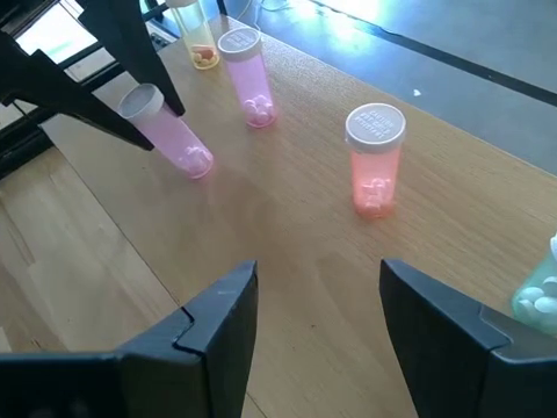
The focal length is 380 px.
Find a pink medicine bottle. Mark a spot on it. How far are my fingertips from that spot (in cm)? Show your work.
Where the fingertips would meet: pixel (326, 273), depth ~ 10.9 cm
Pink medicine bottle: pixel (239, 44), depth ~ 22.2 cm
Forward = object depth - fingertip depth = 22.2 - 10.9 = 11.3 cm
Right of the fingertips ~ -4.1 cm
Down from the fingertips ~ -11.6 cm
Straight-line distance = sqrt(forward**2 + right**2 + down**2) = sqrt(11.3**2 + (-4.1)**2 + (-11.6)**2) = 16.7 cm
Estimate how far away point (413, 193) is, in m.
0.216
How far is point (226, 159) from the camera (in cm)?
25.5
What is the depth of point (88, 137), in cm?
29.4
